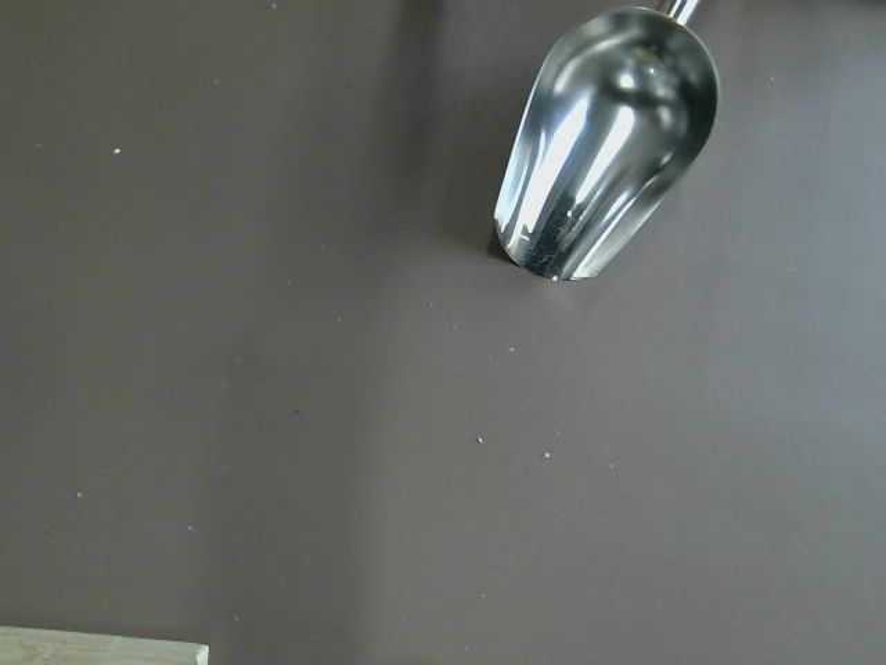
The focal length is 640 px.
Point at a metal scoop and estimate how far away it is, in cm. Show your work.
Position in the image: (619, 111)
Opposite edges: (526, 107), (690, 161)
Apparent size = √((690 - 526)² + (161 - 107)²) = 173 px
Actual size ≈ 9.4 cm
Distance = focal length · actual size / apparent size = 640 · 9.4 / 173 = 34.8 cm
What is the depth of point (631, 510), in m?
0.37
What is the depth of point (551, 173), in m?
0.35
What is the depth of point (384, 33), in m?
0.38
